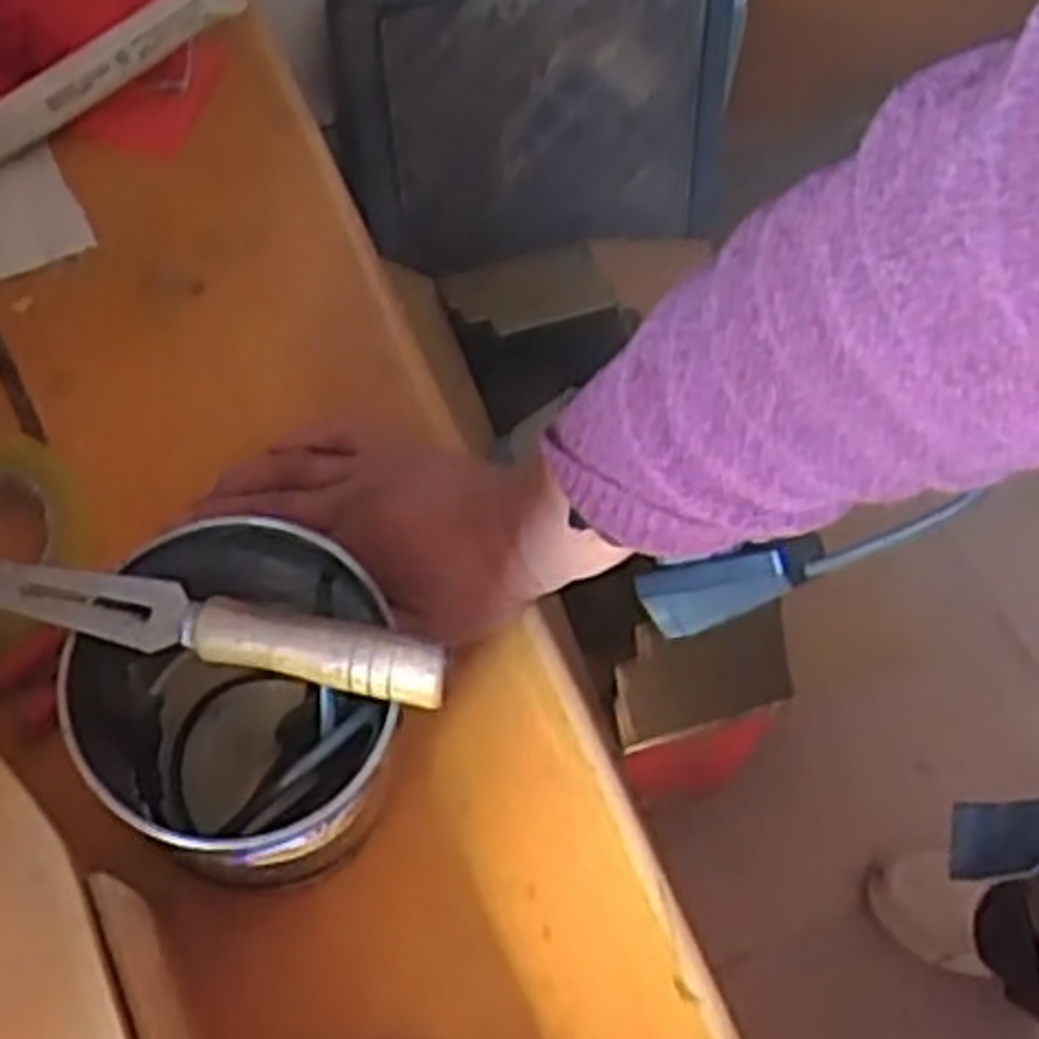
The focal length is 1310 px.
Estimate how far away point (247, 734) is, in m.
0.43
